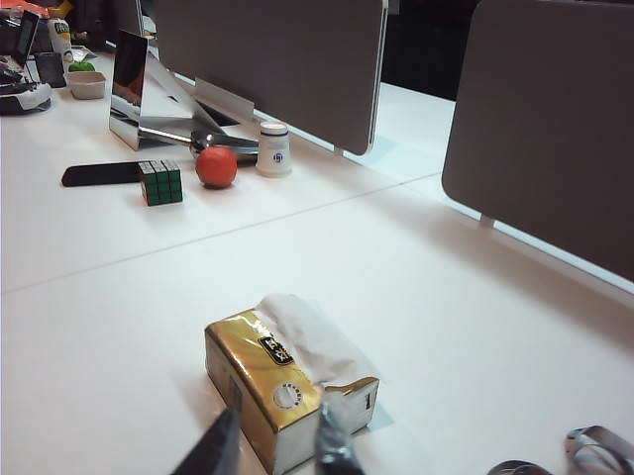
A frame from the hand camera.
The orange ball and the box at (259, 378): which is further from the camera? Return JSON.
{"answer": "orange ball"}
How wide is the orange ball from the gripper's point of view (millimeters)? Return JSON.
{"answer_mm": 71}
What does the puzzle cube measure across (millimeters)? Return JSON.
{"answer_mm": 60}
